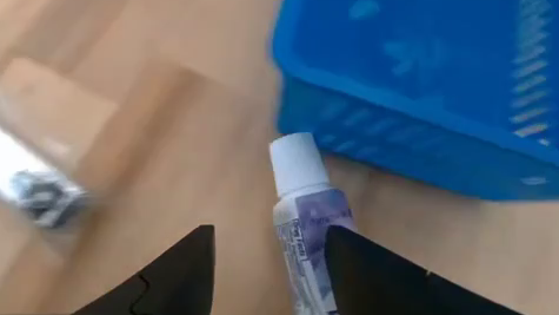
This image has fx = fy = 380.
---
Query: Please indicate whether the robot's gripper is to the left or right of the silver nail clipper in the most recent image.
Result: right
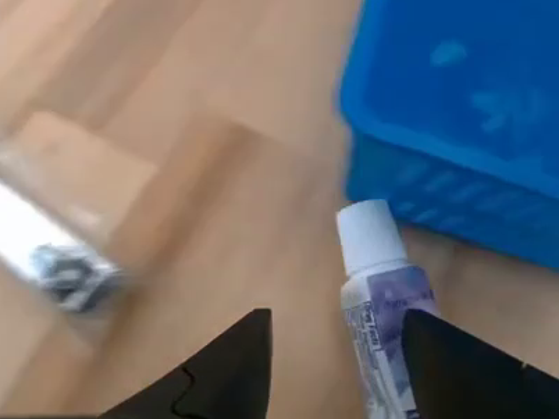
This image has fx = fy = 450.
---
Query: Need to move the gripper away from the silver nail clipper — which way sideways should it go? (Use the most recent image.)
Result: right
